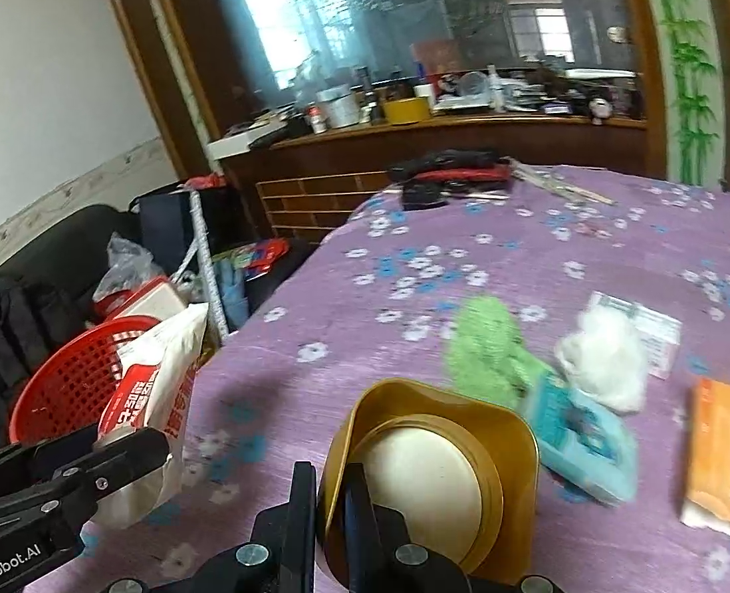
> How far is the basket seen at <62, 388> from me, looking through this camera?
a. 20 cm
b. 11 cm
c. 6 cm
d. 38 cm
d
> Quick one: depth of the teal packet seen at <582, 448>?
a. 9 cm
b. 34 cm
c. 17 cm
d. 65 cm
c
> Tell me by how much the green fuzzy cloth seen at <488, 347> is farther from the camera than the gold paper tray seen at <435, 474>.
a. 42 cm
b. 23 cm
c. 12 cm
d. 6 cm
c
> So how much further back is the point at <214, 332> than the pouch seen at <149, 413>, then?
a. 35 cm
b. 16 cm
c. 73 cm
d. 8 cm
c
> What's the depth to the crumpled white tissue seen at <604, 361>?
a. 21 cm
b. 30 cm
a
